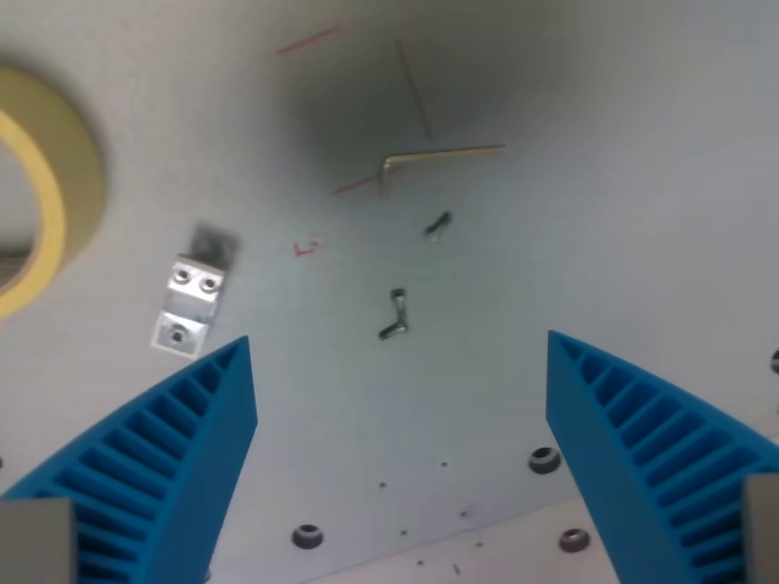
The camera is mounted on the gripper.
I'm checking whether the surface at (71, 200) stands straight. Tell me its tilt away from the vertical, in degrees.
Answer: 3
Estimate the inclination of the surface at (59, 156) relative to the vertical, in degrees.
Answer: 2
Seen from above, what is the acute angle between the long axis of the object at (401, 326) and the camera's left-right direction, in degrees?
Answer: 75
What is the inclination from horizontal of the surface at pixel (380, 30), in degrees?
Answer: 0
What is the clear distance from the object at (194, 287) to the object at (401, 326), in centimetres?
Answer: 8.0
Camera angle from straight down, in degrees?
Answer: 24
